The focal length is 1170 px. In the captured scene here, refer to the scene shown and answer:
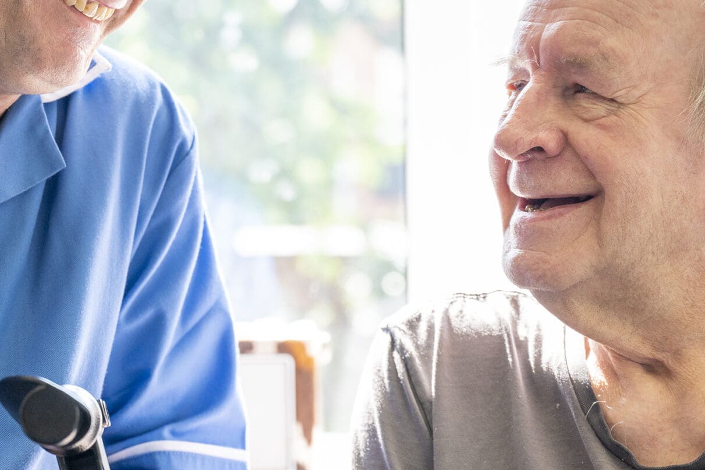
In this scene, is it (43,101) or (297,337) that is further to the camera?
(297,337)

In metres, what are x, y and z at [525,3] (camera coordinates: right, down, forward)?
(0.20, -0.27, 1.38)

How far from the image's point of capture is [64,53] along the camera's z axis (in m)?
1.23

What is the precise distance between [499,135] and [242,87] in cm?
134

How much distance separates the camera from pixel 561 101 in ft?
4.23

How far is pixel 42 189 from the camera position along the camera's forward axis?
1.33 m

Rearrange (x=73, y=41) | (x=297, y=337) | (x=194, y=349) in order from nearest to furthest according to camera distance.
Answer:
(x=73, y=41) < (x=194, y=349) < (x=297, y=337)

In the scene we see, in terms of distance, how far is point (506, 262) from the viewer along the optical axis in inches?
50.3

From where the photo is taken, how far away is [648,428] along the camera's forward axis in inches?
51.5

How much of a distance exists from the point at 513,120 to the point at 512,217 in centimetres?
11

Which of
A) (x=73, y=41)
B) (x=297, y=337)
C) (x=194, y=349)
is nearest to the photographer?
(x=73, y=41)

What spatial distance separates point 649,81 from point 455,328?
37cm

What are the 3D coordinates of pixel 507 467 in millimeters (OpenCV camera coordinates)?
(168, 252, 1306)

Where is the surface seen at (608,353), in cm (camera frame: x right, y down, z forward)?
(29, 13, 136)

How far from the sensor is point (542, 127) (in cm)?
127

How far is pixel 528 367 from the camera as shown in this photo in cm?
137

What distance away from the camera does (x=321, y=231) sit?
102 inches

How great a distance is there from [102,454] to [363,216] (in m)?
1.68

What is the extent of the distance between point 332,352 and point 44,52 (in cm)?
152

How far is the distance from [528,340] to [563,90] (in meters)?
0.30

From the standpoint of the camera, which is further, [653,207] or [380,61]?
[380,61]

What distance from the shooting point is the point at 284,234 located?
260 centimetres

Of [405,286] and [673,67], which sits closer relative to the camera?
[673,67]
